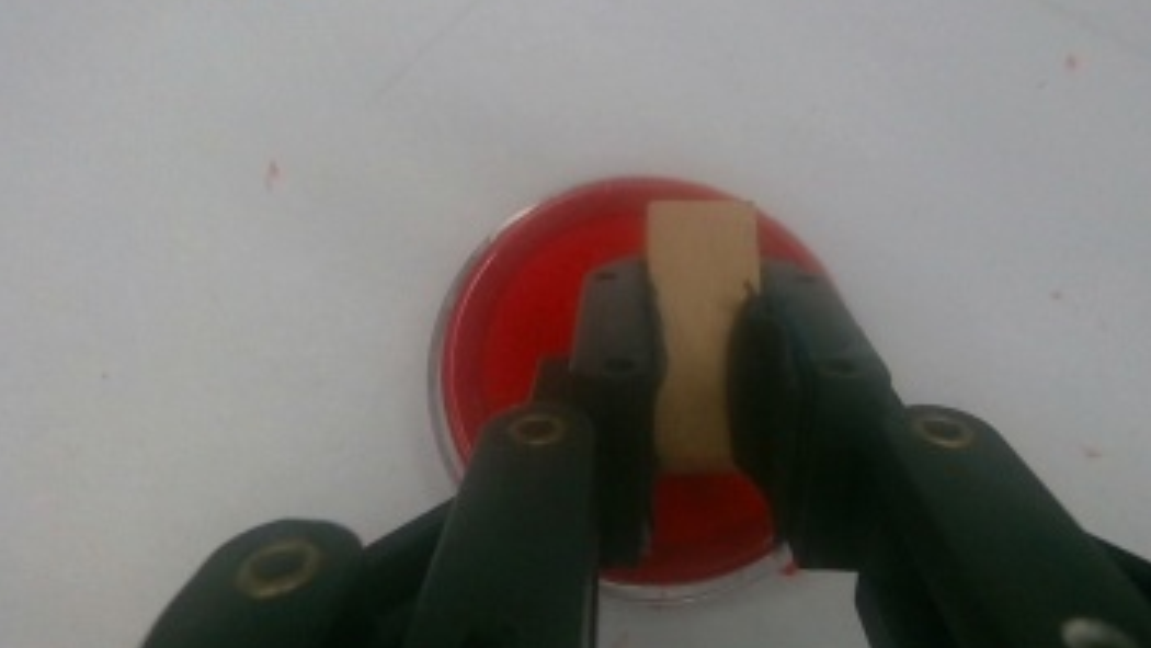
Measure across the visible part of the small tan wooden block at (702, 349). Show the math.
Actual size ≈ 3.6 cm
Opposite edges: (702, 202), (702, 472)
Apparent size = 472 - 202 = 270 px
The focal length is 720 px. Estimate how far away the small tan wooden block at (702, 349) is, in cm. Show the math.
Distance = focal length * actual size / apparent size = 720 * 3.6 / 270 = 9.6 cm
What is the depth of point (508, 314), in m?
0.130
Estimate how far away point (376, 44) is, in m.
0.167
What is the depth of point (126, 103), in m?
0.154
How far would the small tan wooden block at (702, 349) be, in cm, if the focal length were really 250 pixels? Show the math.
Distance = focal length * actual size / apparent size = 250 * 3.6 / 270 = 3.3 cm
